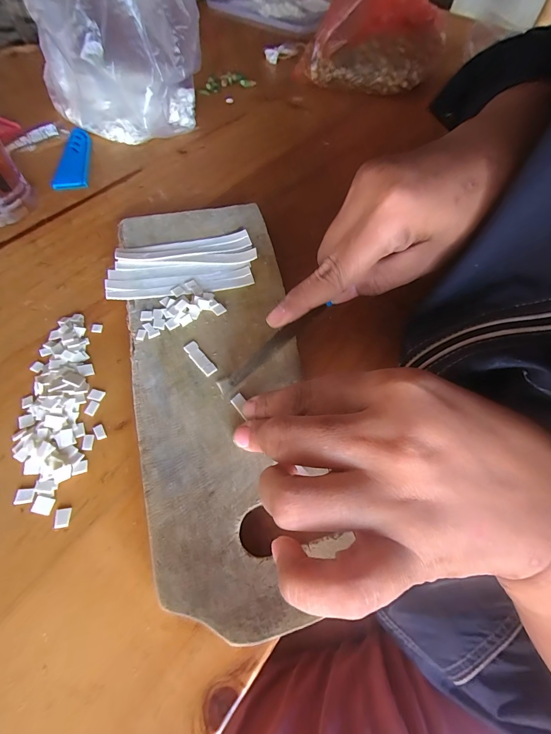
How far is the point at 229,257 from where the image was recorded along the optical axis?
0.241 m

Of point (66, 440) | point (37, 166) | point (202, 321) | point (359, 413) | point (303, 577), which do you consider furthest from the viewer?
point (37, 166)

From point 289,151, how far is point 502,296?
0.864 ft

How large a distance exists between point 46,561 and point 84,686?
5.2cm

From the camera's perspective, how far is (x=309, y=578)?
103 millimetres

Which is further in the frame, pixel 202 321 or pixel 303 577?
pixel 202 321

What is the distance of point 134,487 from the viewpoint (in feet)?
0.585

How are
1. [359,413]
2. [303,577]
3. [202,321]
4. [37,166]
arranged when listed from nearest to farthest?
[303,577] < [359,413] < [202,321] < [37,166]

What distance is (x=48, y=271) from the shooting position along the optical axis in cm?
24.6

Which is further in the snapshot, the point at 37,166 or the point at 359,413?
the point at 37,166

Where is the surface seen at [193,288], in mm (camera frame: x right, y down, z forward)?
(-54, -51, 226)

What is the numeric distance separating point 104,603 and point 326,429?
12.7cm

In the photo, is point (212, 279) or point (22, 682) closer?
point (22, 682)

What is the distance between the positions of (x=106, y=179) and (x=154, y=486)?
0.909 ft

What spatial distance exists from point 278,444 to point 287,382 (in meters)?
0.070

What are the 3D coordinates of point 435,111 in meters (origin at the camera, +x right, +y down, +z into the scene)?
(0.155, -0.246, 0.332)

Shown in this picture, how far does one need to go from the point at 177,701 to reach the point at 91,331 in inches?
7.70

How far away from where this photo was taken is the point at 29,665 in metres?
0.140

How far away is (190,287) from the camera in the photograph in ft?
0.743

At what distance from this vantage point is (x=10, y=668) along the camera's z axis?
13.9cm

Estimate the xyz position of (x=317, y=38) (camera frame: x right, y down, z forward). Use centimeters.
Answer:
(4.4, -34.2, 35.9)

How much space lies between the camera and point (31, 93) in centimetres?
52.5

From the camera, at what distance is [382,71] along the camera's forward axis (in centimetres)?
37.5
